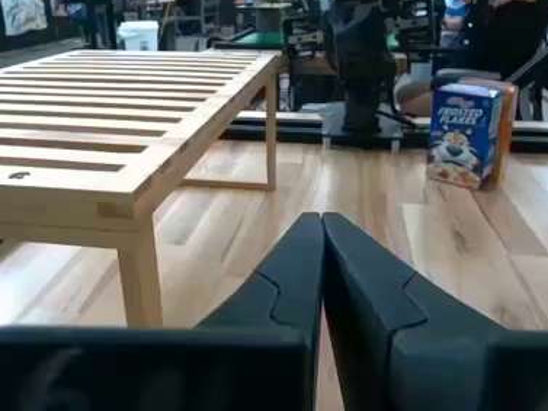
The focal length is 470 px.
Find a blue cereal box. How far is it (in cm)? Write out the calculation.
Location: (468, 103)
Opposite edges: (459, 185), (470, 84)
Apparent span = sqrt((470 - 459)^2 + (185 - 84)^2) = 102 px
Actual span ≈ 13.0 cm
Depth = focal length * actual span / apparent span = 470 * 13.0 / 102 = 59.9 cm
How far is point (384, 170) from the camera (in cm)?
66.1
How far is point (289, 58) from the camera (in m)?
0.613
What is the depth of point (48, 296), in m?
0.397
